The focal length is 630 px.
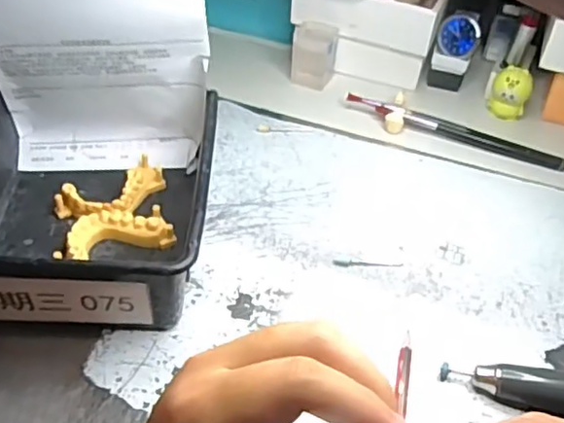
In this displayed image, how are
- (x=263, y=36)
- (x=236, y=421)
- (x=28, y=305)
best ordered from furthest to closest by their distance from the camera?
(x=263, y=36), (x=28, y=305), (x=236, y=421)

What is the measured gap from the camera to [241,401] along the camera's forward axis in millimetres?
216

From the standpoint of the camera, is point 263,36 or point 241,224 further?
point 263,36

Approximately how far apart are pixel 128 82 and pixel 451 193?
0.256 meters

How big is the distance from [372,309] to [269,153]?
175mm

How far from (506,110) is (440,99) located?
0.061 meters

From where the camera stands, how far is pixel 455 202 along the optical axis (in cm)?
48.5

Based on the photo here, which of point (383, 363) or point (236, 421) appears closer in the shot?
point (236, 421)

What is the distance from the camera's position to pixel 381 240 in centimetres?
45.0

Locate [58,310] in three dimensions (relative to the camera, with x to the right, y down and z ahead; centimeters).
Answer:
(-12.9, 5.8, 36.8)

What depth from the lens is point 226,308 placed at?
1.312ft

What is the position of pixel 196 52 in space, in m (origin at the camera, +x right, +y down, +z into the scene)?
(-0.058, -0.109, 0.442)

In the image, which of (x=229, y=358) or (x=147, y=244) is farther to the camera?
(x=147, y=244)

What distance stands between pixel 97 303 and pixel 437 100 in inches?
14.92

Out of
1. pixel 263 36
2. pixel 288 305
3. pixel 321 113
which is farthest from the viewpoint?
pixel 263 36

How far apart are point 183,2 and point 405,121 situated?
8.69 inches

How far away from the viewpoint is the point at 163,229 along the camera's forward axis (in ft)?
1.403

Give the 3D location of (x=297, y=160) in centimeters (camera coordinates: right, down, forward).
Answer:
(1.3, -4.0, 51.4)

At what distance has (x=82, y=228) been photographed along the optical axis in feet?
1.379

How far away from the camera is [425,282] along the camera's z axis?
422mm

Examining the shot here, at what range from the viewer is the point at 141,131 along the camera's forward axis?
49.2 cm

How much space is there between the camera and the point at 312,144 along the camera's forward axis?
535 mm

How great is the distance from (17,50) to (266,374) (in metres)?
0.325
